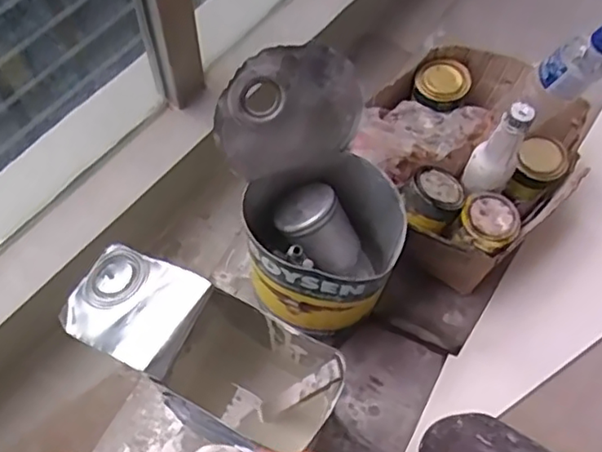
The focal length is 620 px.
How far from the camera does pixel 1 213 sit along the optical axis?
71.4cm

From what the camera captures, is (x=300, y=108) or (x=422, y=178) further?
(x=422, y=178)

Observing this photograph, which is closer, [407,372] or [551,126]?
[407,372]

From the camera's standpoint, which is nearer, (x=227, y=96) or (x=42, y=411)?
(x=227, y=96)

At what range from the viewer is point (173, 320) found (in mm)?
541

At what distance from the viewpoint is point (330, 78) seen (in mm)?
613

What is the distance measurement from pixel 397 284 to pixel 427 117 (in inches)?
8.91

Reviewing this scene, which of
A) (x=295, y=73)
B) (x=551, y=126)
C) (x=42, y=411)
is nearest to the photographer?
(x=295, y=73)

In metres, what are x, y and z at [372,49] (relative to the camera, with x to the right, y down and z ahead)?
(0.112, -0.281, 1.024)

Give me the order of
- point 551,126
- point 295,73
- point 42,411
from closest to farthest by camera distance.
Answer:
point 295,73
point 42,411
point 551,126

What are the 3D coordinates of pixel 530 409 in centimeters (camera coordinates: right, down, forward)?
(28.2, 22.7, 77.3)

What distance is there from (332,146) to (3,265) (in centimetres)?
40.3

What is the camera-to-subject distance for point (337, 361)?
0.549m

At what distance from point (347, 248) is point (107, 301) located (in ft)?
0.948

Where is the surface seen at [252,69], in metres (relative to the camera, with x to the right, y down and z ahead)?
(-0.046, -0.144, 0.585)

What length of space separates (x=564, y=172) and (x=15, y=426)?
0.770 metres

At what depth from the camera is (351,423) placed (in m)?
0.743

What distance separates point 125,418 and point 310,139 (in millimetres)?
408

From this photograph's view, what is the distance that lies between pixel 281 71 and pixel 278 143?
0.250 feet

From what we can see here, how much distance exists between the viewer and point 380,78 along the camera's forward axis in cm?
106.7

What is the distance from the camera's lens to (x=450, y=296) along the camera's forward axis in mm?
807

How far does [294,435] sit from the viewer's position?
2.250 feet

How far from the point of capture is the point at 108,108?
2.557 ft
